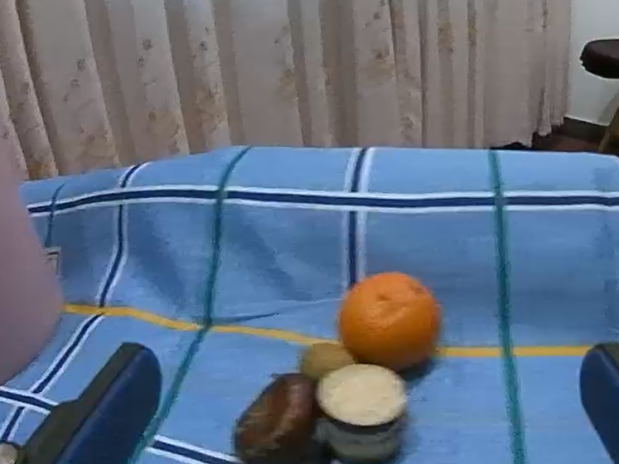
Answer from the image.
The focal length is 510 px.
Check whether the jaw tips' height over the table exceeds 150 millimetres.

no

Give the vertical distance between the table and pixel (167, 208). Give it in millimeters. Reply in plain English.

Its height is 41 millimetres.

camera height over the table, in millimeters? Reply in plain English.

It's 176 millimetres up.

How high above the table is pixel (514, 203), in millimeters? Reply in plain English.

It's 50 millimetres up.

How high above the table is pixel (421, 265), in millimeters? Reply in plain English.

It's 26 millimetres up.

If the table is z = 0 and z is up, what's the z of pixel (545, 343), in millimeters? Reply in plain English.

Its height is 0 millimetres.

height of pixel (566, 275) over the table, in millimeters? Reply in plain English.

It's 26 millimetres up.

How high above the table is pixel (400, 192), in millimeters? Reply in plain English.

It's 51 millimetres up.

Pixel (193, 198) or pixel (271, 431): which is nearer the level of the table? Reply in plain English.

It's pixel (271, 431).

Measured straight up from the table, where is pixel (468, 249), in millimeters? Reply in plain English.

Its height is 33 millimetres.

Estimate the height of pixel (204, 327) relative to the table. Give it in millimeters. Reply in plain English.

Its height is 0 millimetres.

